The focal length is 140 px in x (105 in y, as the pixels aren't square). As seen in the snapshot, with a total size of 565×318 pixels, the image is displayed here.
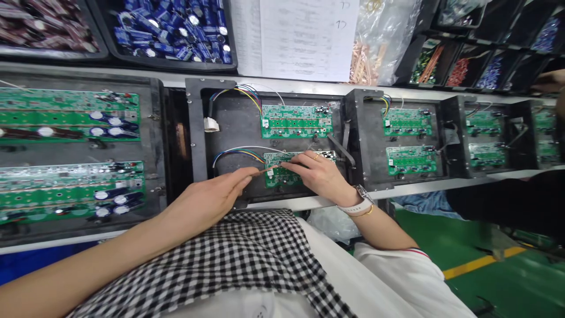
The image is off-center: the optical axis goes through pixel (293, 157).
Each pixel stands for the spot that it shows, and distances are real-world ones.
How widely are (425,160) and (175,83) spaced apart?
0.634 meters

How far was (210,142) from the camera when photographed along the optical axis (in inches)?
10.58

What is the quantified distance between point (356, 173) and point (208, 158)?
1.006 feet

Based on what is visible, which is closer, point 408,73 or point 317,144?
point 317,144

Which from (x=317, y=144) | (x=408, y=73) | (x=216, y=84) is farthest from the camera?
(x=408, y=73)

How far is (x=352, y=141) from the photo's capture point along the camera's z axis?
1.014 feet

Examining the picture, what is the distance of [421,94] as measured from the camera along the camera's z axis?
380mm

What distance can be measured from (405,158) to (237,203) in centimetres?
42.9

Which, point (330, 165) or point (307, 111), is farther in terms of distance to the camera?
point (307, 111)

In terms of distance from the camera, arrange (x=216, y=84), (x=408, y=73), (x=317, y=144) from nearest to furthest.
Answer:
(x=216, y=84)
(x=317, y=144)
(x=408, y=73)

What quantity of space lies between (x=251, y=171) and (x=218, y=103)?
0.659 feet

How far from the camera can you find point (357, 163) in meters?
0.299

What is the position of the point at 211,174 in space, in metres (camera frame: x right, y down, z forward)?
(-0.155, 0.042, 0.262)

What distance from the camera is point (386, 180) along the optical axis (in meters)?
0.352

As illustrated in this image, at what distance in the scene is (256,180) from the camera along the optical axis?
0.926 ft

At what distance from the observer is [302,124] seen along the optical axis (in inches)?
12.12

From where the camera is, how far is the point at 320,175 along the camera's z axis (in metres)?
0.217

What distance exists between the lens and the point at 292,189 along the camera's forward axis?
29.3 cm

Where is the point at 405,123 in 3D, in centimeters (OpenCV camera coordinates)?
(30.0, -12.2, 37.1)

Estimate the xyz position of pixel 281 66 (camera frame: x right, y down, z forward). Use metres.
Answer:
(-0.028, -0.277, 0.317)

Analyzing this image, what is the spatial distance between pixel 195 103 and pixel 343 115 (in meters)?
0.293

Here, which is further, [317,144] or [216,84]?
[317,144]

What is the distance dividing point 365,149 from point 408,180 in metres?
0.188
